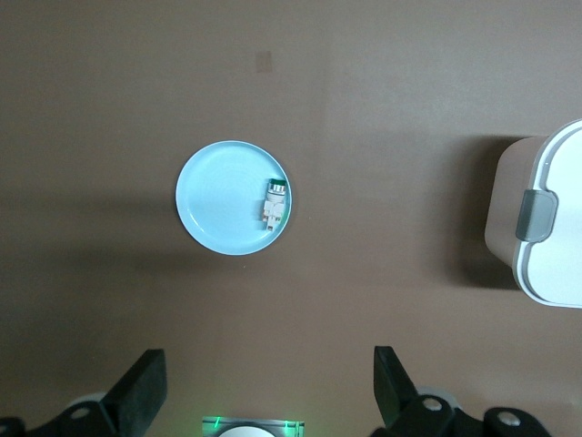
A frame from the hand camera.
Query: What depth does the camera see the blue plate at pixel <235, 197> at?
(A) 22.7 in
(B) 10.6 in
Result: A
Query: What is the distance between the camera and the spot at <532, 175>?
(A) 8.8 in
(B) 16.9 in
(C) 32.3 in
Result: B
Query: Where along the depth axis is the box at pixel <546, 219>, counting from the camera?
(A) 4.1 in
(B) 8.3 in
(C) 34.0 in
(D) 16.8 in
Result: D
